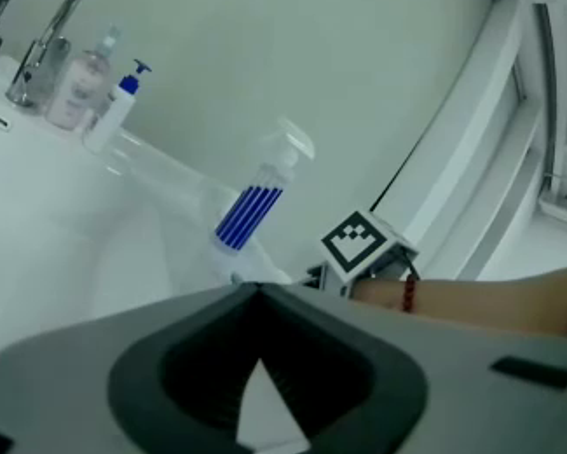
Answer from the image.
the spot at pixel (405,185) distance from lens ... 122.6 cm
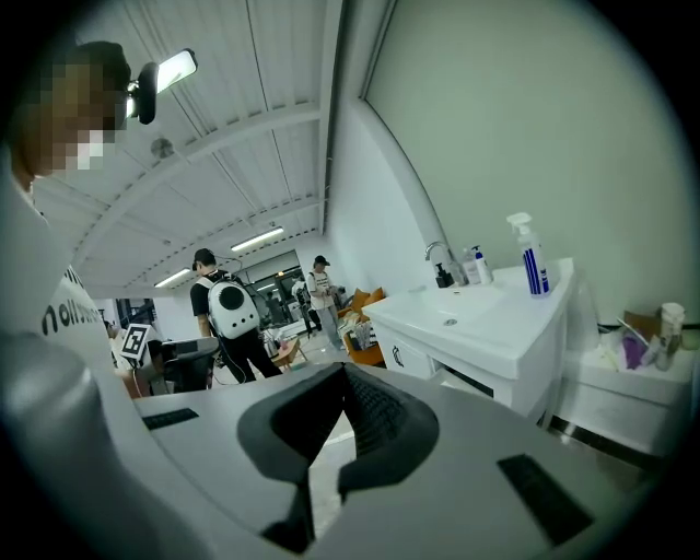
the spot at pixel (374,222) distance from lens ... 164.4 cm
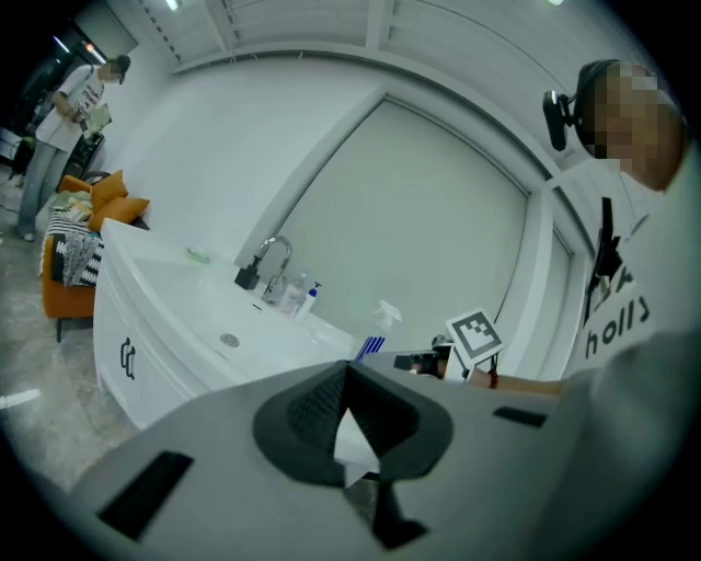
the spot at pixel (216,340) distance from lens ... 43.3 cm
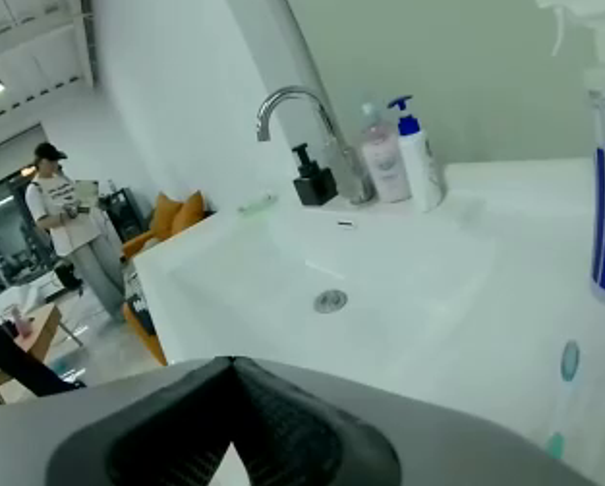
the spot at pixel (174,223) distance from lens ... 184.2 cm
